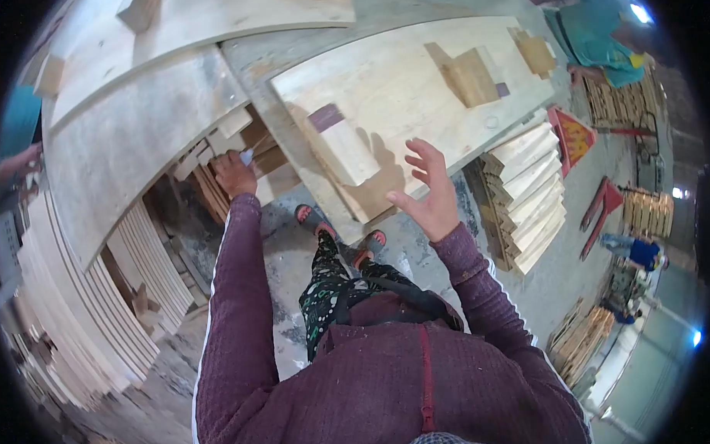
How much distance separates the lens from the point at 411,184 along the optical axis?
1.351 ft

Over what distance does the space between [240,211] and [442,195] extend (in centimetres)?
33.2

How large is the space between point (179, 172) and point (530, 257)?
1916 millimetres

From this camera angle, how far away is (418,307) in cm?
34.4

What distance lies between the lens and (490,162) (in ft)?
3.662

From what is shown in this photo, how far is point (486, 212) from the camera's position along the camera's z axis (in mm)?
1409

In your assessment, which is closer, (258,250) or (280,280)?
(258,250)

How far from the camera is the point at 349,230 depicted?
0.428m

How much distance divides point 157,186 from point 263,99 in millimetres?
1037

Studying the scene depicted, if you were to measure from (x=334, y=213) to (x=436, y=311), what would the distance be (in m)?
0.237

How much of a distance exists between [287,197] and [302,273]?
1.354ft

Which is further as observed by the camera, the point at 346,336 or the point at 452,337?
the point at 346,336

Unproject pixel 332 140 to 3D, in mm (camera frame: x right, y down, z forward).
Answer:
(-27, -96, 270)

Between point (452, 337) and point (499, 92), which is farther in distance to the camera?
point (499, 92)

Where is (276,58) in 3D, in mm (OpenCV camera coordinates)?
(-135, -285, 325)

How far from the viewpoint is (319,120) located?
25.9 centimetres

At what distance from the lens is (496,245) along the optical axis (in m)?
1.463

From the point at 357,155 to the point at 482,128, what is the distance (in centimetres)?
33.9

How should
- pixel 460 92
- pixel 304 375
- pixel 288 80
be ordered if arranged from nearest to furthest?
pixel 304 375
pixel 288 80
pixel 460 92

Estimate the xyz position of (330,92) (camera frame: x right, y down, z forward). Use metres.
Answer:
(-0.038, -0.209, 0.341)

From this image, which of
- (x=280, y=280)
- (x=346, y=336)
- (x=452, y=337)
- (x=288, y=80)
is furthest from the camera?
(x=280, y=280)

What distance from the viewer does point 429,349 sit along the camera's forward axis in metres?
0.212

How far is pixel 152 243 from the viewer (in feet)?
2.705
